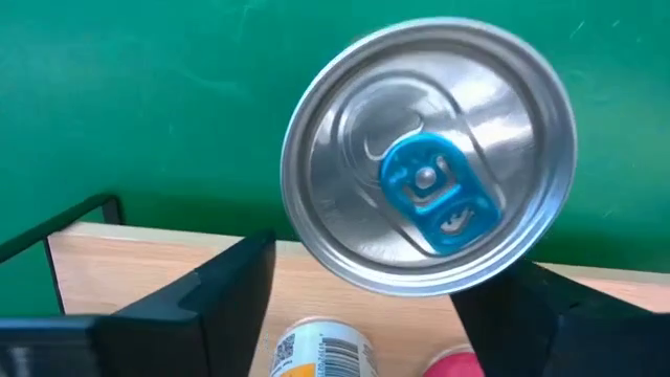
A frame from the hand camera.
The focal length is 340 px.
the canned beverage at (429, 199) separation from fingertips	40 mm.
